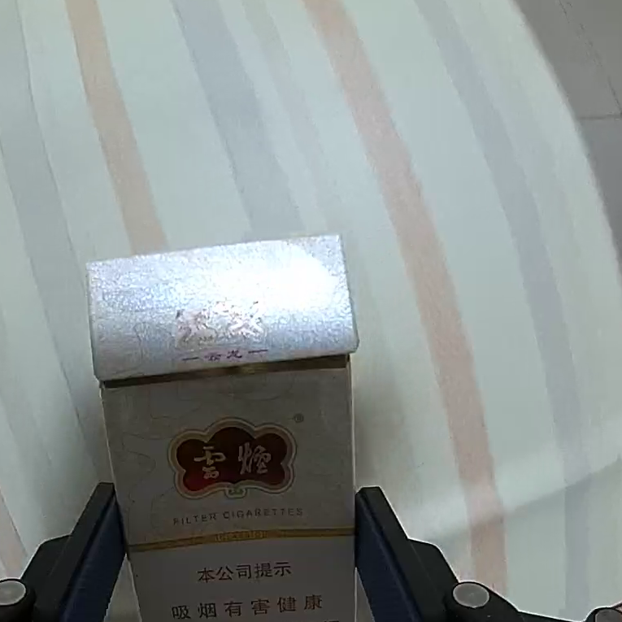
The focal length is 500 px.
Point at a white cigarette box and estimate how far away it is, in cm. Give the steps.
Location: (221, 353)
Edges: (112, 466), (352, 441)
Size in the image = sqrt((352 - 112)^2 + (466 - 441)^2) = 241 px
Physical size ≈ 5.3 cm
Distance = focal length * physical size / size in the image = 500 * 5.3 / 241 = 11.0 cm
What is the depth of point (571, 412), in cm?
14.7
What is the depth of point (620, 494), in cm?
14.9
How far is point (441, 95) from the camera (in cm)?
13.8
